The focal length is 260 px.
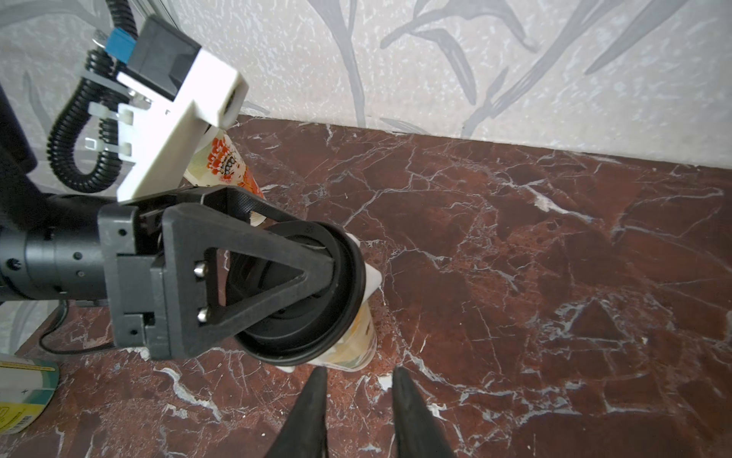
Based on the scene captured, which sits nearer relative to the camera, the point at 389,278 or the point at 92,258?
the point at 92,258

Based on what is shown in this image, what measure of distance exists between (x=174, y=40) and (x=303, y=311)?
14.4cm

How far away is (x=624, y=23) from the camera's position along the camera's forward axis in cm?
28.8

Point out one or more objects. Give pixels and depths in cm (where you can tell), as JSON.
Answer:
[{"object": "black lid", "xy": [297, 341], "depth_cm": 14.1}, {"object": "bench", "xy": [554, 278], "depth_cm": 29.6}, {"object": "milk tea cup", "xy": [352, 350]}]

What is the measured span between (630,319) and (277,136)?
60.5cm

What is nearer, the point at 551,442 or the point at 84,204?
the point at 84,204

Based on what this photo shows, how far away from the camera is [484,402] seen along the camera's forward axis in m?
0.251

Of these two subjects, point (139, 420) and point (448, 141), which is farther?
point (448, 141)

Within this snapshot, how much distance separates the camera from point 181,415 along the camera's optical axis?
0.302m

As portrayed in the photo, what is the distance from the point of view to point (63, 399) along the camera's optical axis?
345 mm

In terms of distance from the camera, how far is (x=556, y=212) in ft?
1.103

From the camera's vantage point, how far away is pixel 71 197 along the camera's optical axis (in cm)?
14.0

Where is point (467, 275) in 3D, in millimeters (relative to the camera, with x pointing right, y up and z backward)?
(137, -52, -318)

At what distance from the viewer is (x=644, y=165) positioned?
0.346 m

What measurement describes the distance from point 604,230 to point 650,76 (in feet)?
0.600

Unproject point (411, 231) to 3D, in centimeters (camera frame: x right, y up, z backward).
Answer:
(7.7, -0.1, -36.6)

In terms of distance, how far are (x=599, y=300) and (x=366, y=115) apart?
446mm

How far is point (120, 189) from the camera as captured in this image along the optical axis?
0.128 m
